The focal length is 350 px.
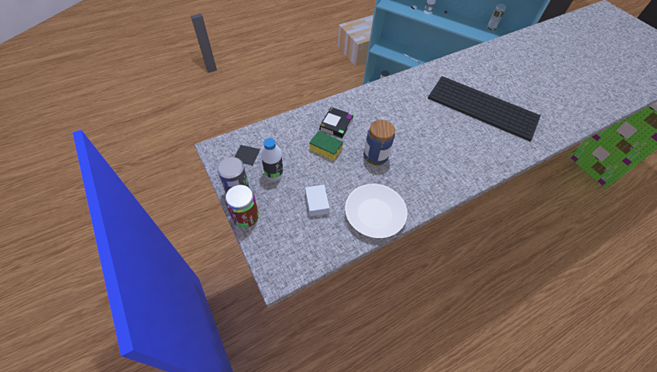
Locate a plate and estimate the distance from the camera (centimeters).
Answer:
[376, 211], 95.4 centimeters

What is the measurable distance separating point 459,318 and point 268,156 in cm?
135.0

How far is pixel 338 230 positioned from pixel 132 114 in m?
2.082

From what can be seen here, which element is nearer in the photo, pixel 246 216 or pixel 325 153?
pixel 246 216

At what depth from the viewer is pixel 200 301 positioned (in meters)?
1.503

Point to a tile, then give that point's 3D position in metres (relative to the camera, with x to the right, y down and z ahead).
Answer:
(247, 154), at (-0.242, -0.094, 1.044)

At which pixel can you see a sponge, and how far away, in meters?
[325, 145], 1.036 meters

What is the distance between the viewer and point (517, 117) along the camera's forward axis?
1.168m

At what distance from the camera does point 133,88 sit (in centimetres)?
251.4

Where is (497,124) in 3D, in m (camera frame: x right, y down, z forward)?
(0.554, -0.202, 1.146)

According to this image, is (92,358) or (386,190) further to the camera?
(92,358)

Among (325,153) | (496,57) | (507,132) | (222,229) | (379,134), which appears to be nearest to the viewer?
(379,134)

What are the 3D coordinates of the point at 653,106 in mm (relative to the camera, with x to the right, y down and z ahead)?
(1687, -412, 1811)

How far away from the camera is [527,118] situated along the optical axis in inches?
45.72

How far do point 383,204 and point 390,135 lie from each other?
0.190m

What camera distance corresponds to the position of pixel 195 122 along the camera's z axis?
2.362 metres

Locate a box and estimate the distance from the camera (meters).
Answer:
(336, 122), 1.108 meters

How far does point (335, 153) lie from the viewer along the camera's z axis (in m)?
1.028

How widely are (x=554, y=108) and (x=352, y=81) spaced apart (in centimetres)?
164.8

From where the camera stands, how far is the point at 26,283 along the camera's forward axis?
1.721m

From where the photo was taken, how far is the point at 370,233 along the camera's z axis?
0.899 m
